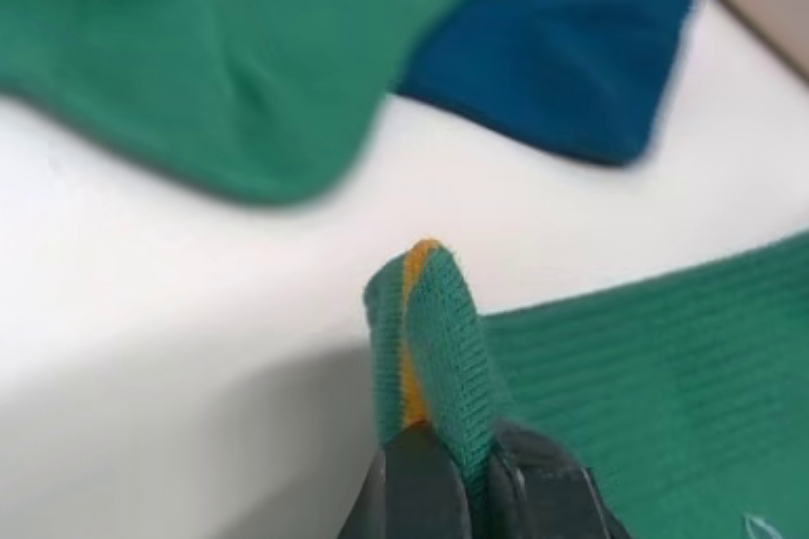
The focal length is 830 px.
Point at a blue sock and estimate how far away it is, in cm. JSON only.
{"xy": [557, 62], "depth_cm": 22.1}
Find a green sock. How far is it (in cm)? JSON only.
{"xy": [220, 17], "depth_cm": 17.7}
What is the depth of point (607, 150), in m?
0.217
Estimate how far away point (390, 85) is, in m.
0.198
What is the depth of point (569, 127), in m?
0.214
